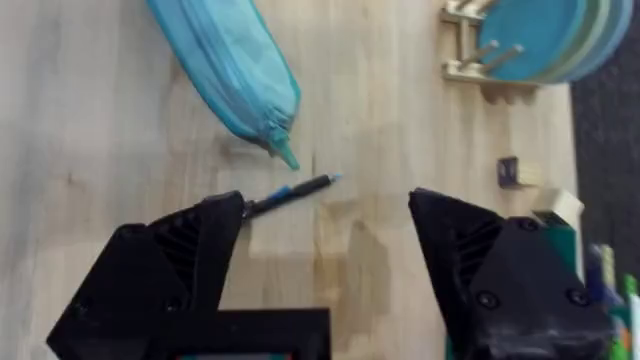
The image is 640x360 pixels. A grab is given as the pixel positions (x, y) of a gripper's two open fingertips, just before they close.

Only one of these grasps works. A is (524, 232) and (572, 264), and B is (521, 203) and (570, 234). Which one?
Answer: B

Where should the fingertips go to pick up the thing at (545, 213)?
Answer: [[534, 227], [561, 186]]

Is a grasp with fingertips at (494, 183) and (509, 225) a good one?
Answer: No

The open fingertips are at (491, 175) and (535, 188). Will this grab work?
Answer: Yes

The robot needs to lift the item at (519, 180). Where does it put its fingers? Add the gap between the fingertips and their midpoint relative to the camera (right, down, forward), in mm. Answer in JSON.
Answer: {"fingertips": [[509, 148], [519, 198]], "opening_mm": 56, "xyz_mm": [208, -2, 402]}

